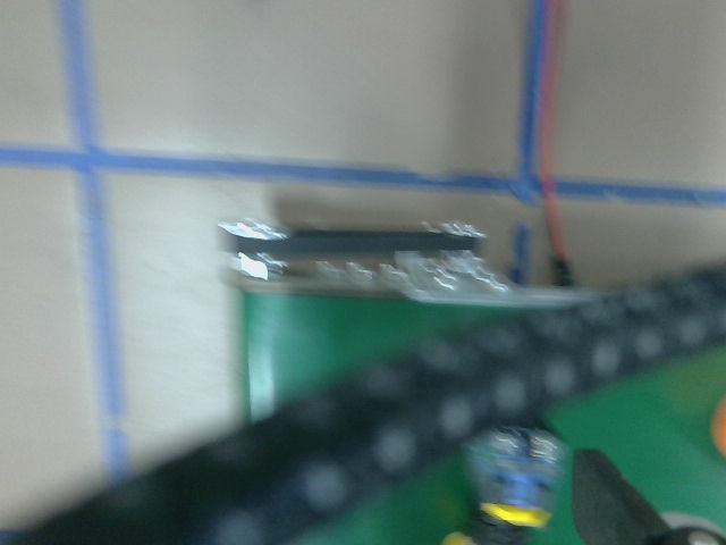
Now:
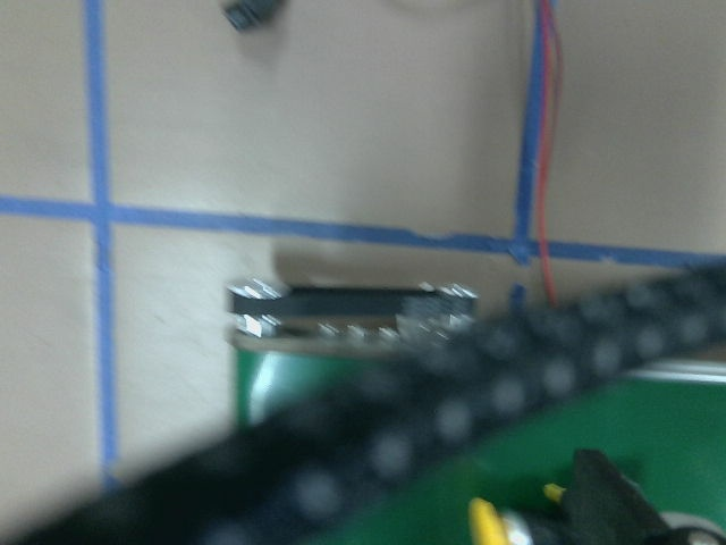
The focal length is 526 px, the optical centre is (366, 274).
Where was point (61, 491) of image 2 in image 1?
hidden
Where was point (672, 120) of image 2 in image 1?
out of view
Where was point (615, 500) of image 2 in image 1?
on the gripper
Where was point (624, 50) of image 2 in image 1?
out of view
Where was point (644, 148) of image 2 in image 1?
out of view
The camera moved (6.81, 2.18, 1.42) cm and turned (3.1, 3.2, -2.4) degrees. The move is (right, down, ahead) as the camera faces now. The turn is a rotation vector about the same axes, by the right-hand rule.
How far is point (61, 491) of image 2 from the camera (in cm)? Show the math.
Same point in image 1: hidden, so can't triangulate
Depth ≈ 32.5 cm
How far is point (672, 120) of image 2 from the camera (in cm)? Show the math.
Same point in image 1: out of view, so can't triangulate
Depth ≈ 29.8 cm
